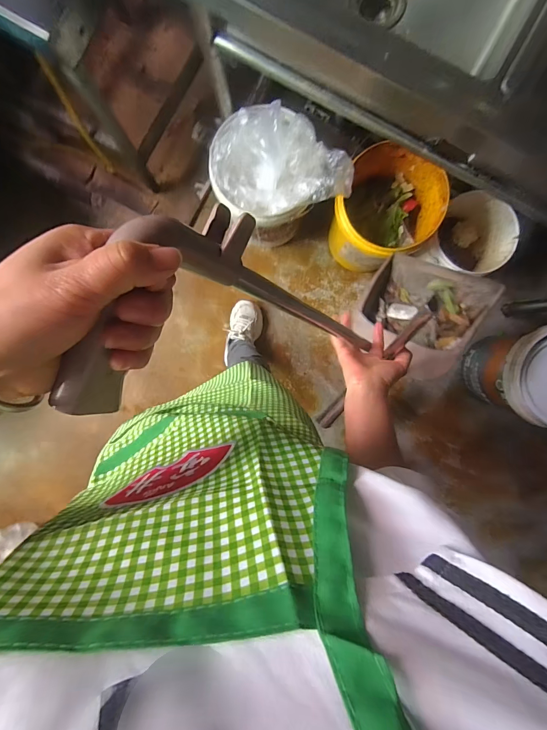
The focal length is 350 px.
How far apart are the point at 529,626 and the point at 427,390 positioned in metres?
1.235

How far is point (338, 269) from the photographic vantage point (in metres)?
1.294

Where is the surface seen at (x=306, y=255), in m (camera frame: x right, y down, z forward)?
(0.124, -0.410, 1.298)

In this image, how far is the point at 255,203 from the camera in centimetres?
97.6

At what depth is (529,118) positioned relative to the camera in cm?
95.4

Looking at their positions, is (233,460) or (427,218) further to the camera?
(427,218)

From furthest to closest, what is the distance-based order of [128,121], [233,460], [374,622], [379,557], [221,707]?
[128,121] → [233,460] → [379,557] → [374,622] → [221,707]

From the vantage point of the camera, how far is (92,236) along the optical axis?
180 millimetres

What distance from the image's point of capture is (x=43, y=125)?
1.172 metres

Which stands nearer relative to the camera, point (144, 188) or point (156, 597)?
point (156, 597)

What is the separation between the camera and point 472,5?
68.3 centimetres

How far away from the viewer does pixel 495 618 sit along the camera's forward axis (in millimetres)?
161

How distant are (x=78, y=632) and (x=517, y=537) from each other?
188.1 cm

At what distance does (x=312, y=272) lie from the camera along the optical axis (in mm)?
1301

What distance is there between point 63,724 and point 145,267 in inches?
7.52

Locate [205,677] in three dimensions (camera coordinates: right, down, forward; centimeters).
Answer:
(-2.9, 13.2, 14.7)

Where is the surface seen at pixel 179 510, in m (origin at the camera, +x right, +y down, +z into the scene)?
(-0.064, 0.099, 0.237)

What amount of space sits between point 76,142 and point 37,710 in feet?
5.082

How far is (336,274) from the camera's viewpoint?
51.04 inches

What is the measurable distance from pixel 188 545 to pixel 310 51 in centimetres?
83.9

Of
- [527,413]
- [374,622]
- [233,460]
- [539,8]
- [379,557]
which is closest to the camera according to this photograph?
[374,622]

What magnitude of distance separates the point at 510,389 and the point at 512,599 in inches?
40.90

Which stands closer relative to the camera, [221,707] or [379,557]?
[221,707]
